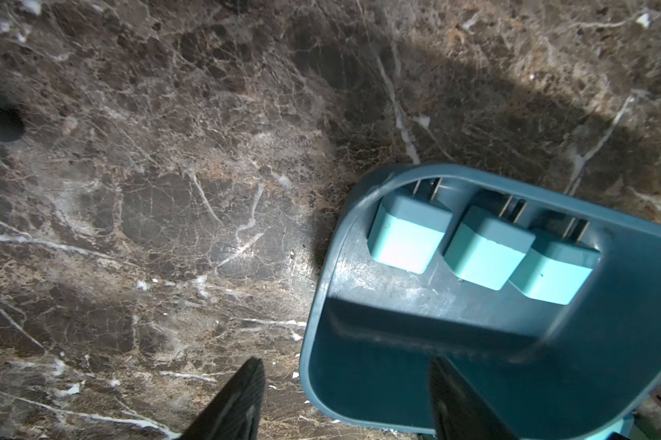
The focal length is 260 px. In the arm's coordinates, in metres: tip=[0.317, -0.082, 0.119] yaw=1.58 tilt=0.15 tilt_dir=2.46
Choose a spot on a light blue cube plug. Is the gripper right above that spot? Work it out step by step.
Light blue cube plug: at (553, 271)
Spot straight below the gripper: (331, 245)
Error right in the image ≈ 0.148 m
Error up in the image ≈ -0.007 m
Image right, in the arm's axes = (cos(yaw), sin(yaw)) = (cos(1.58), sin(1.58)) = (-0.009, 1.000)
Image up, in the arm's axes = (-sin(yaw), cos(yaw)) = (-1.000, -0.009)
Move = error right × image right + error up × image up = 0.148 × (-0.009, 1.000) + (-0.007) × (-1.000, -0.009) = (0.006, 0.148) m
Goal = tip + move = (0.317, -0.082) + (0.006, 0.148) = (0.323, 0.066) m
Distance to move = √(0.006² + 0.148²) = 0.148 m
Lined up (within 0.02 m)? 0.148 ≥ 0.02, so no
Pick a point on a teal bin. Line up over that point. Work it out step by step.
Teal bin: at (564, 366)
Spot straight below the gripper: (331, 245)
Error right in the image ≈ 0.197 m
Error up in the image ≈ -0.104 m
Image right, in the arm's axes = (cos(yaw), sin(yaw)) = (cos(1.58), sin(1.58)) = (-0.009, 1.000)
Image up, in the arm's axes = (-sin(yaw), cos(yaw)) = (-1.000, -0.009)
Move = error right × image right + error up × image up = 0.197 × (-0.009, 1.000) + (-0.104) × (-1.000, -0.009) = (0.102, 0.198) m
Goal = tip + move = (0.317, -0.082) + (0.102, 0.198) = (0.419, 0.116) m
Distance to move = √(0.102² + 0.198²) = 0.223 m
Lined up already (within 0.02 m)? 0.223 ≥ 0.02, so no
